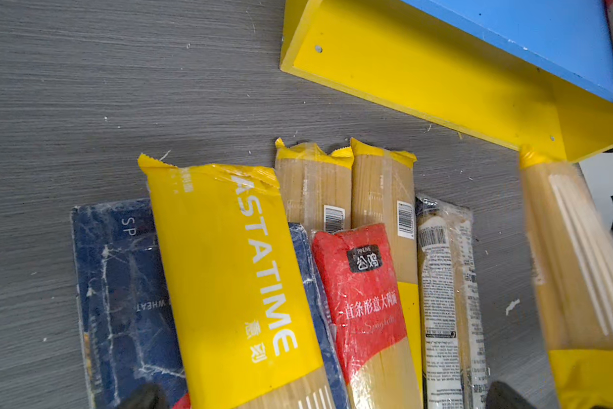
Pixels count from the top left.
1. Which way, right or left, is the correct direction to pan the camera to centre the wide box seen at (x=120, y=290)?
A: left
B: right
A
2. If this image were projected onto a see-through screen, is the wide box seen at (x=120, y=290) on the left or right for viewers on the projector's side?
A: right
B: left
B
